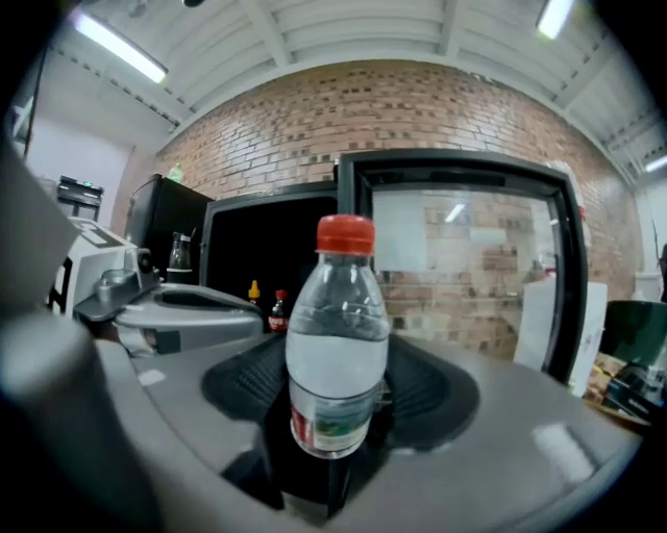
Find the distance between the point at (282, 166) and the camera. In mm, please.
719 millimeters.
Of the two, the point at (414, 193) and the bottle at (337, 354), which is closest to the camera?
The bottle at (337, 354).
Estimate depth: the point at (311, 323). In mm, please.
69 millimeters.
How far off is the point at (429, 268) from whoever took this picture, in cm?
17.8 centimeters.
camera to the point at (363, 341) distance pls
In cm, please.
6.5 centimeters.
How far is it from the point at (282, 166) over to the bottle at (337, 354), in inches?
34.8 inches.
